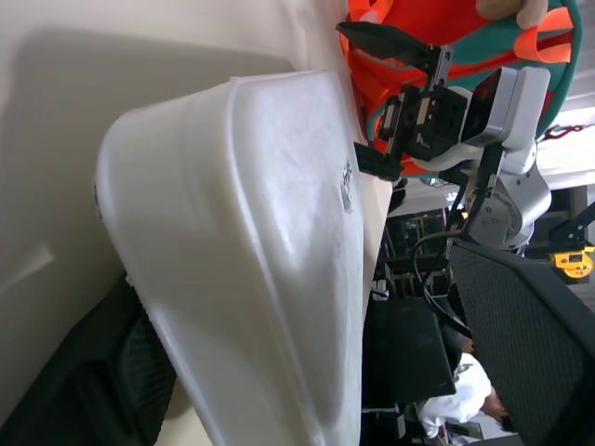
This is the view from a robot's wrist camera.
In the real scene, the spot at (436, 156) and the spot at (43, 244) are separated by 23.8 cm, point to point.
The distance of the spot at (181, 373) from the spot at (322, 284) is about 3.1 cm.
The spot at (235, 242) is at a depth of 5.6 cm.
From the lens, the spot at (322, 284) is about 7.6 cm away.
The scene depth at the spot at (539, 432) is 6.5 cm.
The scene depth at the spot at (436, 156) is 25.2 cm.
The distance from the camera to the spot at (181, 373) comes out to 6.4 cm.
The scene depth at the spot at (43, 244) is 6.9 cm.
